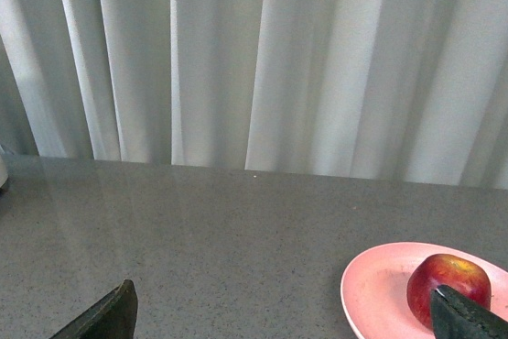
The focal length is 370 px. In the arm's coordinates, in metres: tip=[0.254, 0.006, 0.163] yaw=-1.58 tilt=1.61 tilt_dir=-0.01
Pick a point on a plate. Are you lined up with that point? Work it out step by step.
Plate: at (373, 281)
Where the gripper would land, going straight down: below the image
Offset right in the image ~ 0.154 m
Offset up in the image ~ 0.284 m
Image right, in the arm's axes = (cos(yaw), sin(yaw)) = (cos(-1.58), sin(-1.58)) = (-0.009, -1.000)
Image up, in the arm's axes = (-sin(yaw), cos(yaw)) = (1.000, -0.009)
Move = offset right * image right + offset up * image up = 0.154 * (-0.009, -1.000) + 0.284 * (1.000, -0.009) = (0.283, -0.157) m
Target = tip + move = (0.254, 0.006) + (0.283, -0.157) = (0.537, -0.151) m
Length of the move = sqrt(0.283**2 + (-0.157)**2) = 0.324 m
Lined up (within 0.02 m)? 0.324 >= 0.02, so no
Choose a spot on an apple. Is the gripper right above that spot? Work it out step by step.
Apple: at (451, 270)
Where the gripper would land, going straight down: below the image
Offset right in the image ~ 0.203 m
Offset up in the image ~ 0.220 m
Image right, in the arm's axes = (cos(yaw), sin(yaw)) = (cos(-1.58), sin(-1.58)) = (-0.009, -1.000)
Image up, in the arm's axes = (-sin(yaw), cos(yaw)) = (1.000, -0.009)
Move = offset right * image right + offset up * image up = 0.203 * (-0.009, -1.000) + 0.220 * (1.000, -0.009) = (0.218, -0.205) m
Target = tip + move = (0.254, 0.006) + (0.218, -0.205) = (0.472, -0.199) m
Length of the move = sqrt(0.218**2 + (-0.205)**2) = 0.299 m
Lined up (within 0.02 m)? 0.299 >= 0.02, so no
